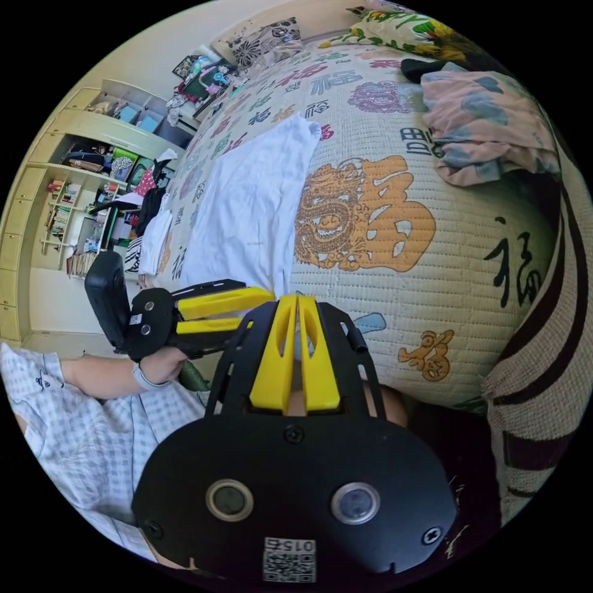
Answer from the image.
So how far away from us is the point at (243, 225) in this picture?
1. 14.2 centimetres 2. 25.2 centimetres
2
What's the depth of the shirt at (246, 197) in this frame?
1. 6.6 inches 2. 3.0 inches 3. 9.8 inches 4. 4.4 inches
3
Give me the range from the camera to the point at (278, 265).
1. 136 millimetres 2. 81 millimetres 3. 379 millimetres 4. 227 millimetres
4
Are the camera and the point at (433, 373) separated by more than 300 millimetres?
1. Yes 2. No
2
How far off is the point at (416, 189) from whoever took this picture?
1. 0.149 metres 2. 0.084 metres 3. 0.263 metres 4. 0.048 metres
1
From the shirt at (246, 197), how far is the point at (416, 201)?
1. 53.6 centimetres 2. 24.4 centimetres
2
